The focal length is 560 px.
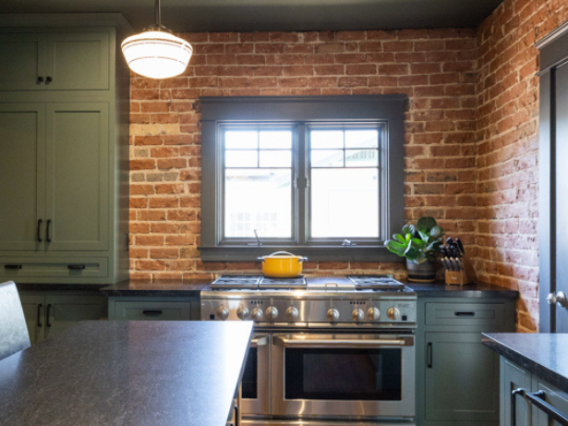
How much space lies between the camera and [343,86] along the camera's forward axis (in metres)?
3.98

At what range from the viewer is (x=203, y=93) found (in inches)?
157

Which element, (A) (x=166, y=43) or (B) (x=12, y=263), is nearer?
(A) (x=166, y=43)

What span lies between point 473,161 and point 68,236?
276 centimetres

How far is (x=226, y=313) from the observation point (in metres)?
3.22

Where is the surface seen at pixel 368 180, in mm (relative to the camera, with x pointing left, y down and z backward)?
(-588, -222, -4032)

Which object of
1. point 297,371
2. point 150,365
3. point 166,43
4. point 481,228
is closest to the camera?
point 150,365

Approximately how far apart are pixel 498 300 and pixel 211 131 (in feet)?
7.03

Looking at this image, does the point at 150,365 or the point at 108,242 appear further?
the point at 108,242

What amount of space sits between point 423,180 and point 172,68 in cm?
239

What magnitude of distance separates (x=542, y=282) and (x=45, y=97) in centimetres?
310

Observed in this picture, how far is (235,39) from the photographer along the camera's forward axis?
157 inches

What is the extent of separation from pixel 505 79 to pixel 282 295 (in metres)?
1.85

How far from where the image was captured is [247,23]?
383cm

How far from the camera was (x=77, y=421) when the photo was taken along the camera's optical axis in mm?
1070

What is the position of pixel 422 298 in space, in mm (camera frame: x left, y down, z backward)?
(-796, 497, -3310)

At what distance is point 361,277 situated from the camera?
3.83 m

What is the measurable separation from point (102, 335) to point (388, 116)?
8.62ft

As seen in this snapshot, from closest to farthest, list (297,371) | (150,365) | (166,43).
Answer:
(150,365)
(166,43)
(297,371)

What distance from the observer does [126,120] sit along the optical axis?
3843 millimetres

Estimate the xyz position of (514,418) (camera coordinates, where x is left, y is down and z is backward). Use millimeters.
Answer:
(-709, 635, -1764)

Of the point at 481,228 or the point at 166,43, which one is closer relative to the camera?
the point at 166,43

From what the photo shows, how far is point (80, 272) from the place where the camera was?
3.54 m
